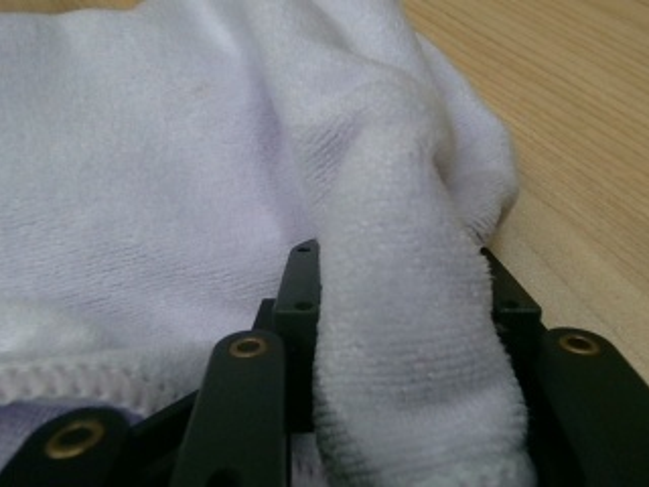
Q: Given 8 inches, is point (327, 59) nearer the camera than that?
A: yes
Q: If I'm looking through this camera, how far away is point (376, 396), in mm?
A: 64 millimetres
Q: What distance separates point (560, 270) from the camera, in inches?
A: 4.5 inches
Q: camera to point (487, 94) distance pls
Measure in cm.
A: 14.7 centimetres
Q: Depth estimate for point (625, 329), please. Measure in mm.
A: 104 millimetres
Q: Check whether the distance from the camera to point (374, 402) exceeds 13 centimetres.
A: no
